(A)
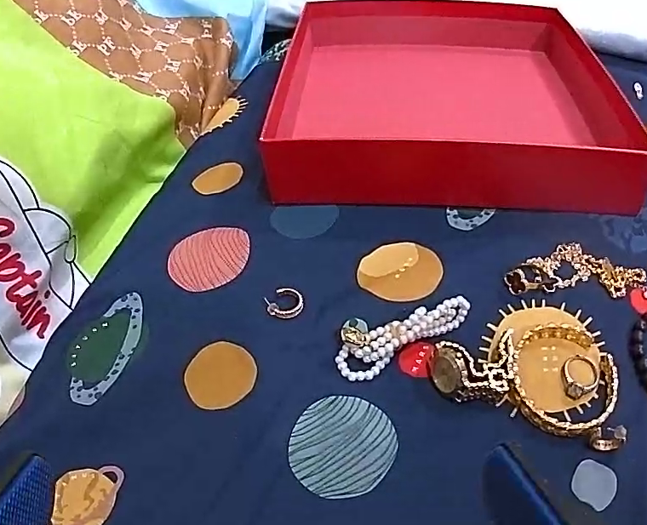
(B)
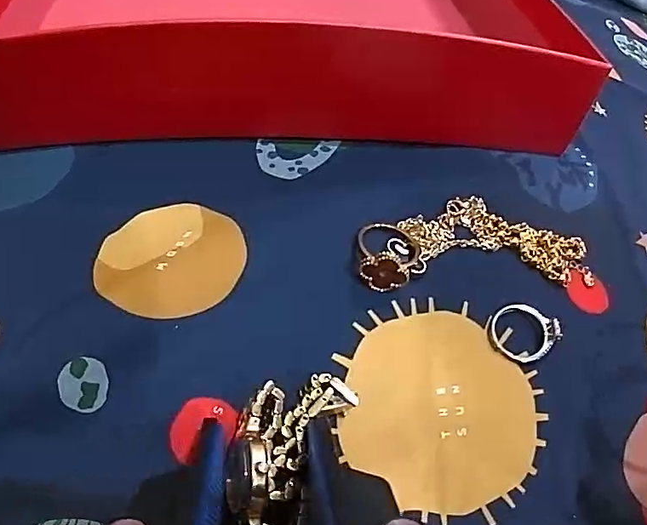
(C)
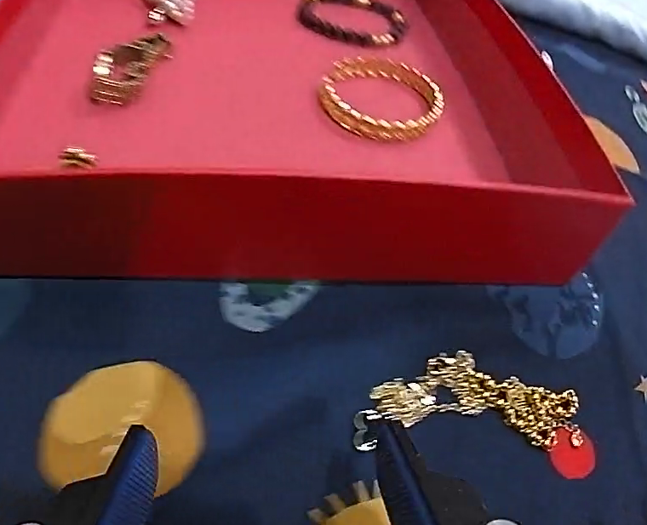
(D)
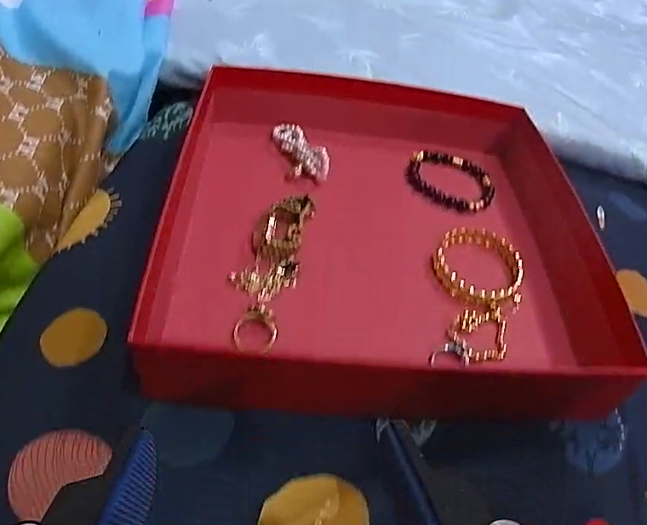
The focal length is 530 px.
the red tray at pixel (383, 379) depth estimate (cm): 20.6
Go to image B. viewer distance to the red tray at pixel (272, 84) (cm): 16.5
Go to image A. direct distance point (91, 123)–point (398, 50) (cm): 28.8
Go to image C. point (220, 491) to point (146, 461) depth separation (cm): 2.5
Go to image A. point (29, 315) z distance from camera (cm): 27.0
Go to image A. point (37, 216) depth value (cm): 26.1
